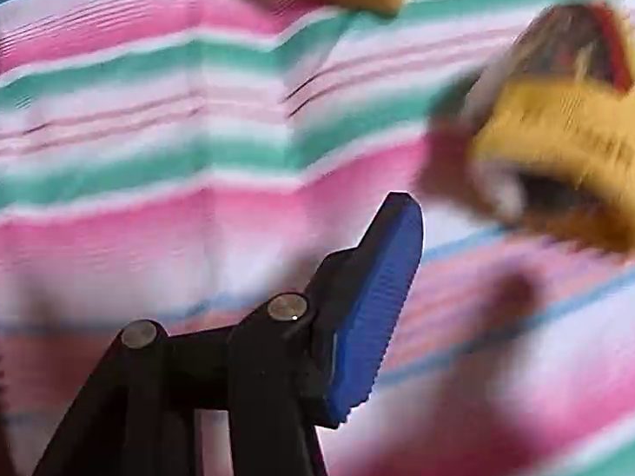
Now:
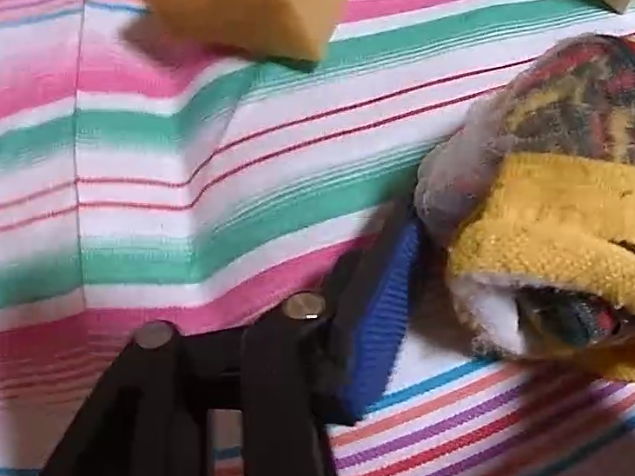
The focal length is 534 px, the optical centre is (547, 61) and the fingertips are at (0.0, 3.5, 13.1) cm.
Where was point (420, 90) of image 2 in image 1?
[473, 38]
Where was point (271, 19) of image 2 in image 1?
out of view
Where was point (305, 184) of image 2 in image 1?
[386, 99]
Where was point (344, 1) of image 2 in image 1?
out of view
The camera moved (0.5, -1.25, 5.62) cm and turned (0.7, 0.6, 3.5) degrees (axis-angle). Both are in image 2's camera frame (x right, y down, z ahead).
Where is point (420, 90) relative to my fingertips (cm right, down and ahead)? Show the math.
Same point in image 1: (473, 38)
Lens distortion: small
With the camera's turn undone = (473, 38) rotated by (-0.7, -0.6, -3.5) degrees = (466, 49)
Shift in x = 466 − 420 = 46 px
Pixels from centre = 466 − 547 = -81 px
Depth = (focal length × move right − pixels from centre × move ahead) / shift = (534 × 0.5 − (-81) × 5.62) / 46 = (267 − (-455.22)) / 46 = 722.22 / 46 = 15.7 cm
Right of the camera = (x − centre x) × depth / focal length = (420 − 547) × 15.7 / 534 = -3.7 cm
Down from the camera = (y − centre y) × depth / focal length = (90 − 61) × 15.7 / 534 = 0.9 cm
From the fingertips = (right, down, depth) − fingertips = (-3.7, 0.9, 15.7) − (0.0, 3.5, 13.1) = (-3.7, -2.6, 2.6) cm
Between the fingers? no
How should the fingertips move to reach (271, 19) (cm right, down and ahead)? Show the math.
Same point in image 1: out of view, so can't triangulate
Estimated depth ≈ 13.2 cm
Right of the camera ≈ -7.6 cm
Down from the camera ≈ -1.1 cm
From the fingertips = (right, down, depth) − fingertips = (-7.6, -1.1, 13.2) − (0.0, 3.5, 13.1) = (-7.6, -4.6, 0.1) cm
Between the fingers? no
